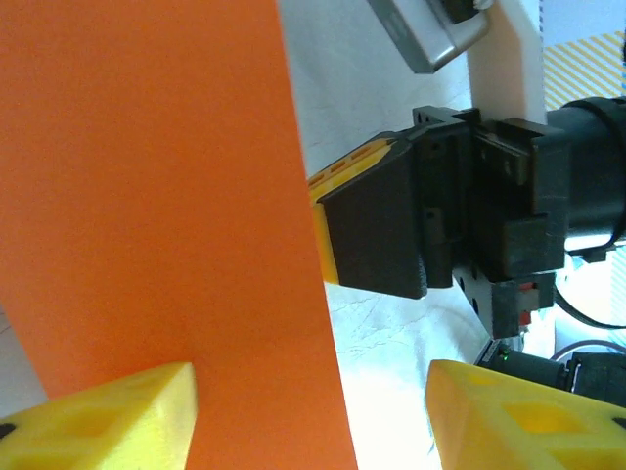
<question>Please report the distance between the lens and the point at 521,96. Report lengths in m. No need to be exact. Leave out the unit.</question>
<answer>0.12</answer>
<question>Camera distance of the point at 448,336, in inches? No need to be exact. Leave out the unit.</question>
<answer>13</answer>
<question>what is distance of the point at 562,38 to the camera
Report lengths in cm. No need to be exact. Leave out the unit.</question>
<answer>51</answer>
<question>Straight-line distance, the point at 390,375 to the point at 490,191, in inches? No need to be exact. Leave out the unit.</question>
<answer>7</answer>
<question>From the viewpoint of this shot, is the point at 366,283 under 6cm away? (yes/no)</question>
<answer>No.</answer>
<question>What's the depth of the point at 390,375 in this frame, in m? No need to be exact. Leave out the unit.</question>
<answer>0.27</answer>
